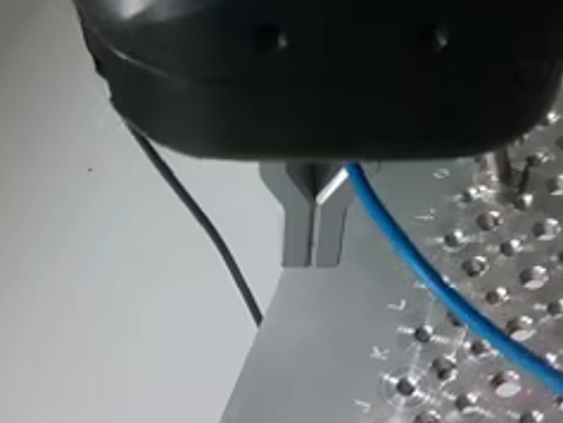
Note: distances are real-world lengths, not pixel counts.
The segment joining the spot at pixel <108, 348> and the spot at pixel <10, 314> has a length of 0.8ft.
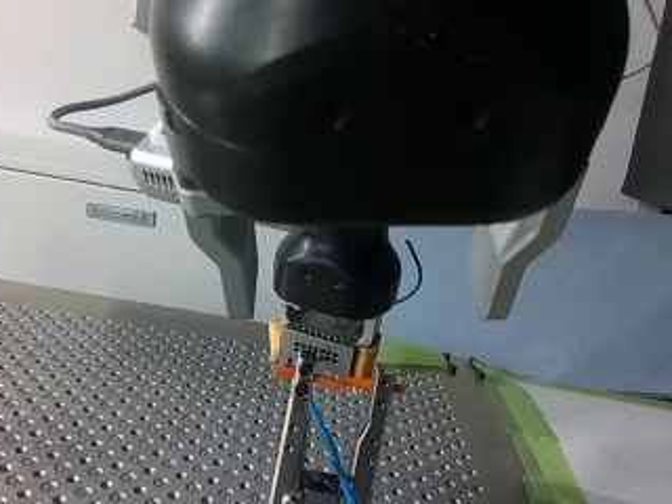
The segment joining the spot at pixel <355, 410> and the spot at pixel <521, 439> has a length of 0.5ft.
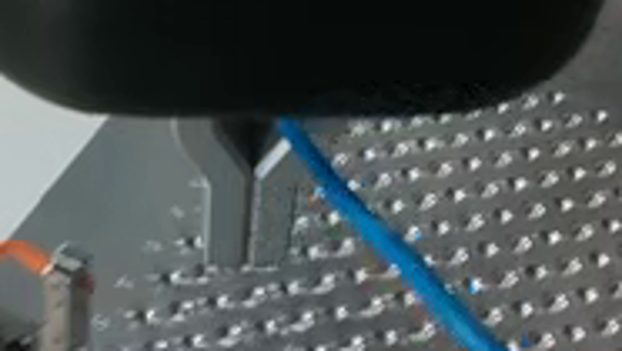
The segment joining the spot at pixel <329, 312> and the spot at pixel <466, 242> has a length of 0.2ft.
